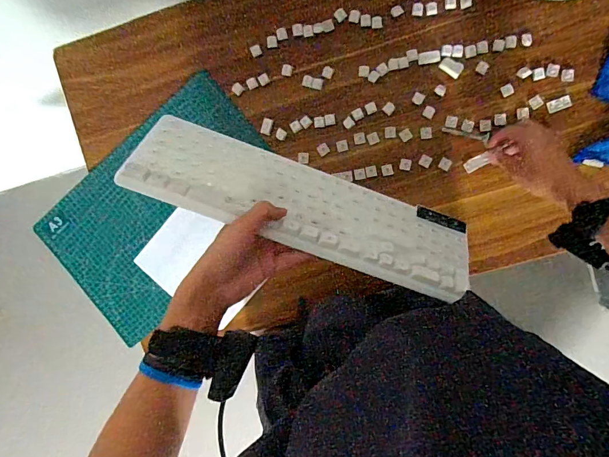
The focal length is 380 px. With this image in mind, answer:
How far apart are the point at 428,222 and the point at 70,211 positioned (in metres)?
0.64

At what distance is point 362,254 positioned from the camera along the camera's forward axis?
1.452 ft

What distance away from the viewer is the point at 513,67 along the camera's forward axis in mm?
647

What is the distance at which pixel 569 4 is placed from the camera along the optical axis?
2.046ft

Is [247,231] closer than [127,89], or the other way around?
[247,231]

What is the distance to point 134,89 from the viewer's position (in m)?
0.71

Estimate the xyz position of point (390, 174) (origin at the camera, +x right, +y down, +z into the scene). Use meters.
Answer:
(0.149, -0.094, 0.663)

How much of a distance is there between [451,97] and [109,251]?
683 millimetres

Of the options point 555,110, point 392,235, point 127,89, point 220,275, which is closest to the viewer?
point 220,275

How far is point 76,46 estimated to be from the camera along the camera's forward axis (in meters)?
0.68

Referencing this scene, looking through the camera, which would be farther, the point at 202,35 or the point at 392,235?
the point at 202,35

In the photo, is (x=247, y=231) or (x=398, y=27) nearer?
(x=247, y=231)

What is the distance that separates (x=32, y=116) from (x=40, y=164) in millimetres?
216

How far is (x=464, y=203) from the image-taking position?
0.65m

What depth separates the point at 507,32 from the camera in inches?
25.10

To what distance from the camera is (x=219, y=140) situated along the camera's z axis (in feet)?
1.68

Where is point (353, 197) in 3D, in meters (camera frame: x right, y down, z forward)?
(0.064, -0.041, 0.504)

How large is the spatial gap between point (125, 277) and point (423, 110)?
0.63 m

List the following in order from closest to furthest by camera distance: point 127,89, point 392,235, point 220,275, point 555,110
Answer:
1. point 220,275
2. point 392,235
3. point 555,110
4. point 127,89

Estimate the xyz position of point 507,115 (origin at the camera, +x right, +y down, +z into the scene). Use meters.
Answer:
(0.342, -0.190, 0.640)

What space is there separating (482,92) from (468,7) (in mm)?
143

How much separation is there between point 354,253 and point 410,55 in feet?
1.35

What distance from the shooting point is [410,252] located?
468 mm
